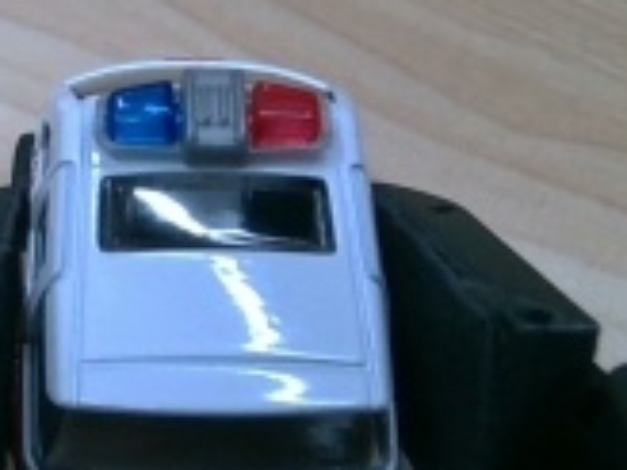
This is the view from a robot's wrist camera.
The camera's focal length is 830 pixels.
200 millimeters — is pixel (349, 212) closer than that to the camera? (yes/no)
yes
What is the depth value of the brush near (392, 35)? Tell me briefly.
I don't see the brush anywhere in the frame.
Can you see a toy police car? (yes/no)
yes
